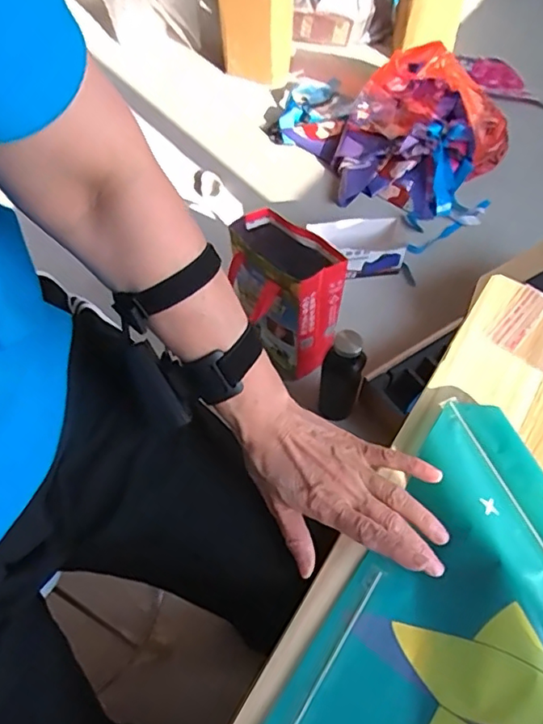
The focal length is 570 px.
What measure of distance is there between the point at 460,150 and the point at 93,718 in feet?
4.446

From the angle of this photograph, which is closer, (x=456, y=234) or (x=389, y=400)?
(x=389, y=400)

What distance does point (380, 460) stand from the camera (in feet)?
1.400

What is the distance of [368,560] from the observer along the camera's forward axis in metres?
0.425

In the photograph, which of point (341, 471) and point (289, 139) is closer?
point (341, 471)

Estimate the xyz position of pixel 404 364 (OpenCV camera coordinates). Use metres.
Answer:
(0.253, 0.005, 1.066)

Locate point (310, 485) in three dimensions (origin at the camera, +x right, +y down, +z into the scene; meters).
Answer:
(0.029, 0.090, 0.410)

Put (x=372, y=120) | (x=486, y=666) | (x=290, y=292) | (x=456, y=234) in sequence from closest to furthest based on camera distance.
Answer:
(x=486, y=666)
(x=290, y=292)
(x=456, y=234)
(x=372, y=120)

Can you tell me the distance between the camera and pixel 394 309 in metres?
1.275

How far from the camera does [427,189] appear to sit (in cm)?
138.9

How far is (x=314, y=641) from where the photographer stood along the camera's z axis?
0.400 metres

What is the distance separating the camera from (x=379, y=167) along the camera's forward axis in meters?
1.412

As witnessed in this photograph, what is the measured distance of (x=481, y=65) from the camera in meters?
1.696

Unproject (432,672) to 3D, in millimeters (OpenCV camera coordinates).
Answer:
(110, 212, 380)

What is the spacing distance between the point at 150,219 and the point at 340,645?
1.034ft

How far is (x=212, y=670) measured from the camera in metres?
0.815

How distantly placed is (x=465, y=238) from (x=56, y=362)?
110.0cm

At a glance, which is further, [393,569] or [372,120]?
[372,120]

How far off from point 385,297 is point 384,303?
15 mm

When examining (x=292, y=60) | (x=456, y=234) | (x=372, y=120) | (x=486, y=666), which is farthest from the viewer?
(x=292, y=60)

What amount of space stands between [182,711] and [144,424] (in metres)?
0.588

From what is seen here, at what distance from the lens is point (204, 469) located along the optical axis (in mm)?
439

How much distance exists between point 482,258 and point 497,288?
2.208ft
